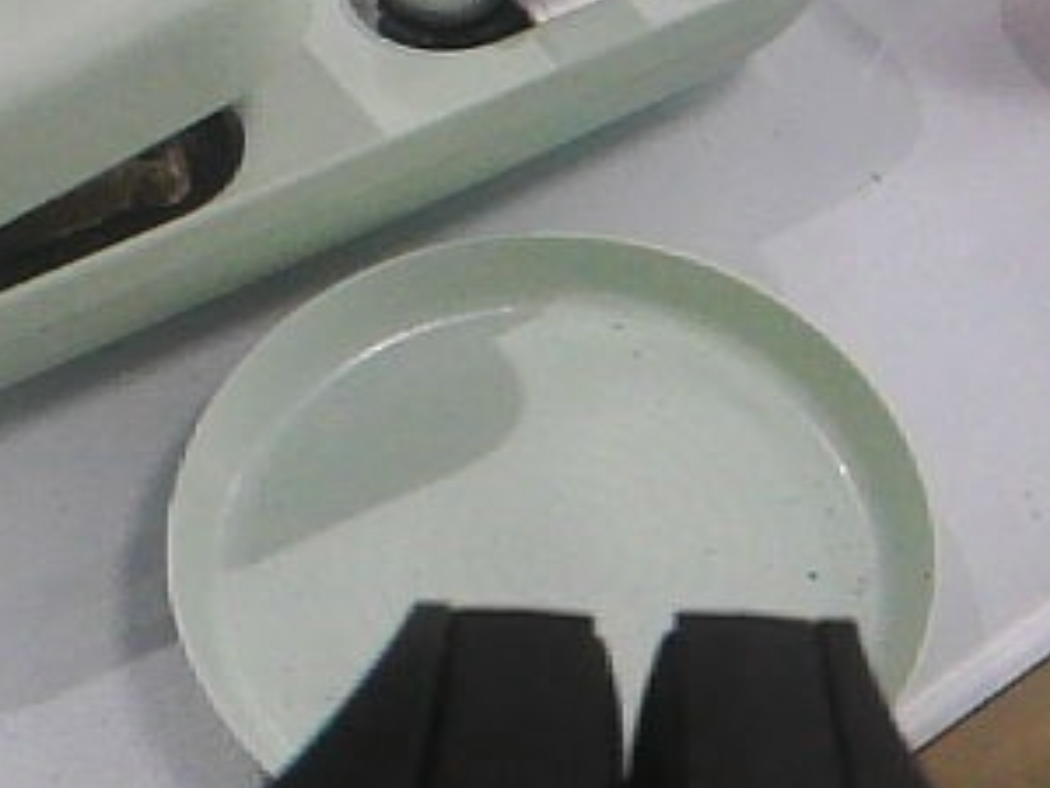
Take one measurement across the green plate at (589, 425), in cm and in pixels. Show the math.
Physical span: about 18.4 cm
Edges: (170, 530), (903, 439)
Span in the image = sqrt((903 - 170)^2 + (530 - 439)^2) = 739 px
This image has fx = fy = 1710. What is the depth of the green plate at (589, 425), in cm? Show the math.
Distance from the camera = focal length * physical span / span in the image = 1710 * 18.4 / 739 = 42.6 cm
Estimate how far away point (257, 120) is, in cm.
43.9
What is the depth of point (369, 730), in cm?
9.7
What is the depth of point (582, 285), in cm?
47.8
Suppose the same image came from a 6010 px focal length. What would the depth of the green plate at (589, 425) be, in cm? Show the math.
Distance from the camera = focal length * physical span / span in the image = 6010 * 18.4 / 739 = 149.6 cm
